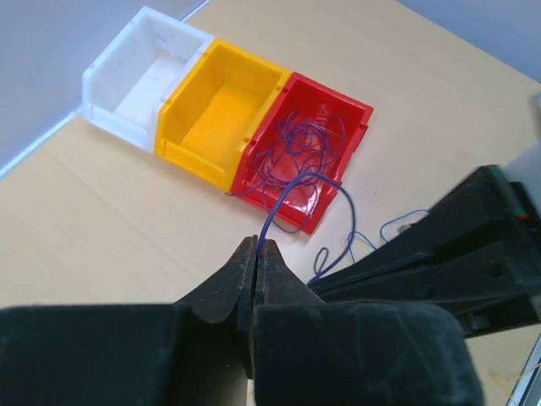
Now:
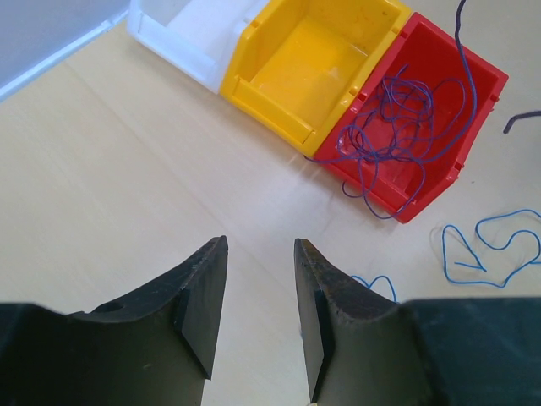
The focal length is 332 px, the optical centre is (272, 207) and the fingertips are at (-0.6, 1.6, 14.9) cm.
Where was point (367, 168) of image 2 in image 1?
[269, 194]
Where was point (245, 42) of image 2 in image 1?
[163, 115]
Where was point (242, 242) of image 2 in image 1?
[183, 266]
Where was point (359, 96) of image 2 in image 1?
[251, 142]
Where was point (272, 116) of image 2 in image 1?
[194, 166]
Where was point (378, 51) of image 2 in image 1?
[265, 105]
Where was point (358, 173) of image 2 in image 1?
[263, 200]
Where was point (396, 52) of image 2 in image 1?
[279, 105]
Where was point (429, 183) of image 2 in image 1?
[320, 199]
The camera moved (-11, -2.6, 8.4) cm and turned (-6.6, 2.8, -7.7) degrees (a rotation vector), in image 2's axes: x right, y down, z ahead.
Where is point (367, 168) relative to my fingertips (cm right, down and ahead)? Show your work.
Same point in image 1: (269, 194)
Lens distortion: small
Without the rotation = (269, 194) rotated by (6.6, -2.8, 7.7) degrees = (257, 154)
Shift in x = 257 − 367 = -110 px
Pixels from centre = 257 − 272 = -15 px
Depth = (focal length × move right − pixels from centre × move ahead) ÷ shift = (332 × (-11) − (-15) × 8.4) ÷ (-110) = (-3652 − (-126)) ÷ (-110) = -3526 ÷ (-110) = 32.1 cm
Right of the camera = (x − centre x) × depth ÷ focal length = (367 − 272) × 32.1 ÷ 332 = 9.2 cm
Down from the camera = (y − centre y) × depth ÷ focal length = (168 − 207) × 32.1 ÷ 332 = -3.8 cm
From the fingertips = (right, down, depth) − fingertips = (9.2, -3.8, 32.1) − (-0.6, 1.6, 14.9) = (9.8, -5.4, 17.2) cm
Between the fingers? no
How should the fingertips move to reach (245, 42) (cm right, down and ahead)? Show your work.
Same point in image 1: (163, 115)
Lens distortion: small
Without the rotation = (163, 115) rotated by (6.6, -2.8, 7.7) degrees = (156, 54)
Shift in x = 156 − 245 = -89 px
Pixels from centre = 156 − 272 = -116 px
Depth = (focal length × move right − pixels from centre × move ahead) ÷ shift = (332 × (-11) − (-116) × 8.4) ÷ (-89) = (-3652 − (-974.4)) ÷ (-89) = -2677.6 ÷ (-89) = 30.1 cm
Right of the camera ≈ -2.5 cm
Down from the camera ≈ -15.1 cm
From the fingertips = (right, down, depth) − fingertips = (-2.5, -15.1, 30.1) − (-0.6, 1.6, 14.9) = (-1.9, -16.7, 15.2) cm
Between the fingers? no
